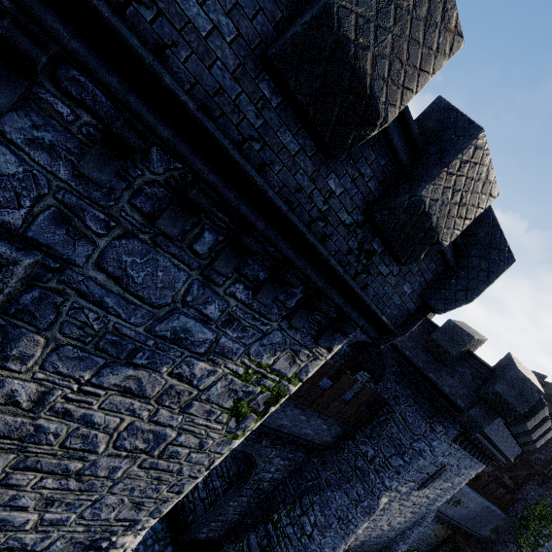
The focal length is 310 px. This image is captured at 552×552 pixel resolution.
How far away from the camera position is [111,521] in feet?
22.7

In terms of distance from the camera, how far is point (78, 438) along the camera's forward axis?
5323 mm

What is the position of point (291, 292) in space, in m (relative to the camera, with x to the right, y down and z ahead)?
(0.27, 0.28, 5.60)

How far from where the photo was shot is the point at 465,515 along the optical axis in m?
26.0

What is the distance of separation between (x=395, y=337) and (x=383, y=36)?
5394 mm

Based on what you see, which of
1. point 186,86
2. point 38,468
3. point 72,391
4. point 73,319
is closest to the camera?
point 186,86

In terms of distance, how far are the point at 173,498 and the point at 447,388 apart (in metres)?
12.0

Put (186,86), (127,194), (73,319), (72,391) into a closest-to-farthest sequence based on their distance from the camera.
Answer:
(186,86), (127,194), (73,319), (72,391)

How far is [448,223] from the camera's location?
4.80 metres

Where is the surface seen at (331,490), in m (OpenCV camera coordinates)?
(2.65, 10.21, 15.09)

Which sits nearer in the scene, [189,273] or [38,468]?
[189,273]

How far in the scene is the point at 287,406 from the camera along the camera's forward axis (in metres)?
12.6

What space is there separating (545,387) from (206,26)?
4527cm

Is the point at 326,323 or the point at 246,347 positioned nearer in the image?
the point at 246,347

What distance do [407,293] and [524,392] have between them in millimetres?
10310

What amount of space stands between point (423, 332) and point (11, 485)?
16.0 metres

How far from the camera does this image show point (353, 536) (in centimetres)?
1454

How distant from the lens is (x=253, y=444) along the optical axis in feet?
45.6

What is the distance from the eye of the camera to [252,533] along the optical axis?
52.6 ft

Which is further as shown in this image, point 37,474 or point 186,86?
point 37,474

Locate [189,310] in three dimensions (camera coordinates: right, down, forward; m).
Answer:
(-1.37, 0.54, 4.92)

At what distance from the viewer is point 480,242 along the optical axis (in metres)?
6.25

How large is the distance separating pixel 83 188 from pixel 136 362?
284 cm
